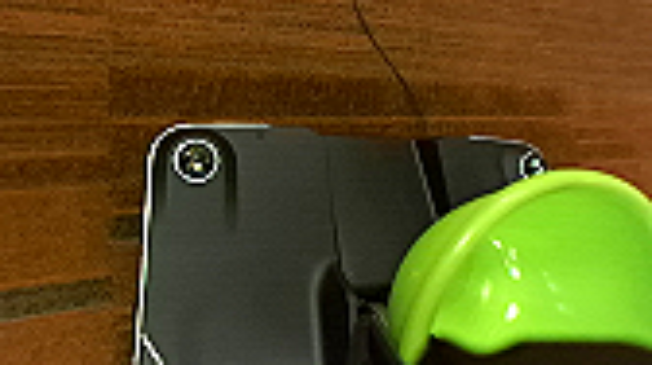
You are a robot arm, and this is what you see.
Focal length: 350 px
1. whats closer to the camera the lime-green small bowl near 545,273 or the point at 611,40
The lime-green small bowl near 545,273.
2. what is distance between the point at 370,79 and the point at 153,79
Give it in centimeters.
50.1 cm.
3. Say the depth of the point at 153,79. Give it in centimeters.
72.3 cm.
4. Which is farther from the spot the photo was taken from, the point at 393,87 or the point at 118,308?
The point at 393,87.
